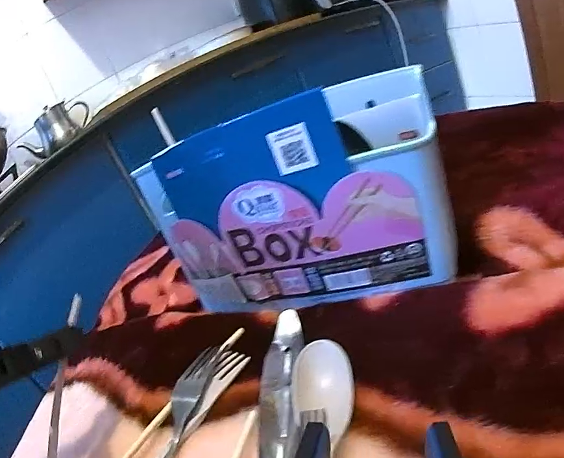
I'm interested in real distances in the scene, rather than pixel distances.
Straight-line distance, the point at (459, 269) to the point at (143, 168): twenty-two centimetres.
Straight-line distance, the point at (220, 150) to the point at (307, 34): eighty-six centimetres.
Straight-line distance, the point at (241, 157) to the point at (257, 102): seventy-one centimetres.
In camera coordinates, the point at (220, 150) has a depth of twenty-two centimetres.
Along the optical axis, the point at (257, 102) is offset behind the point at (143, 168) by sixty-three centimetres.
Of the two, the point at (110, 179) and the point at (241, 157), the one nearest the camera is the point at (241, 157).
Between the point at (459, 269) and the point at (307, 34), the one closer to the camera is the point at (459, 269).
